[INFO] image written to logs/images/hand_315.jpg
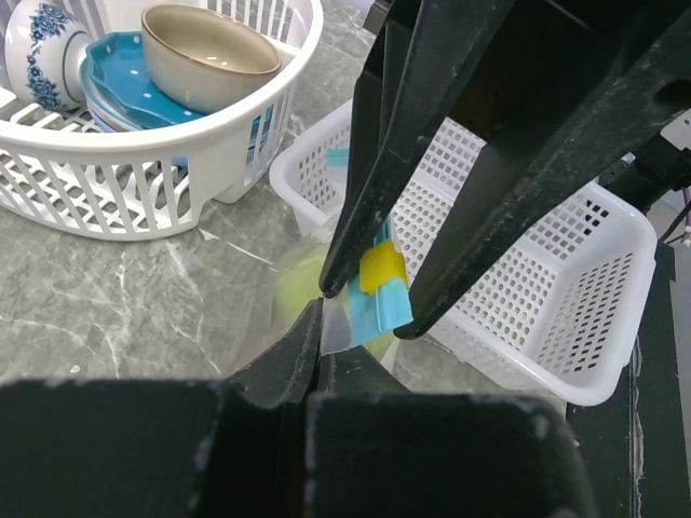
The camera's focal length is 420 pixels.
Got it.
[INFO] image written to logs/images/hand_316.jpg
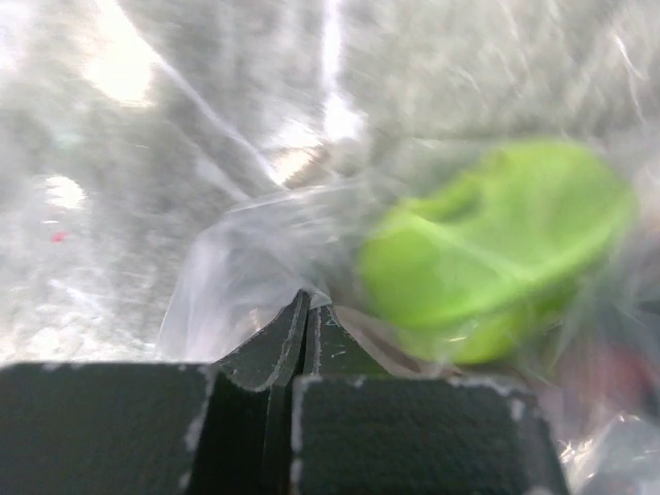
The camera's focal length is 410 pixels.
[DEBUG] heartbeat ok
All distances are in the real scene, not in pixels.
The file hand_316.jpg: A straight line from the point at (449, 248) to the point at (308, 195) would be 5.4cm long.
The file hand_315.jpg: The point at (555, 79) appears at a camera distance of 11.1cm.
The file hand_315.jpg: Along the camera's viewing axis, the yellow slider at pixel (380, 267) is 10.4cm out.
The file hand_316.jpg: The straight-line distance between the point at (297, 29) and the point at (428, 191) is 6.7cm.
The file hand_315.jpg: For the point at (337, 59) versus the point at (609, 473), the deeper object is the point at (337, 59).
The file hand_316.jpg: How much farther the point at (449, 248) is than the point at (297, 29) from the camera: 3.5cm.
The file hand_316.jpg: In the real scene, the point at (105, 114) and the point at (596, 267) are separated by 17.1cm, point to point.
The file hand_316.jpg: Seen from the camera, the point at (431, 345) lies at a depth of 16.3cm.
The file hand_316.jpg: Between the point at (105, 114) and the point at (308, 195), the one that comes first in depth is the point at (105, 114).
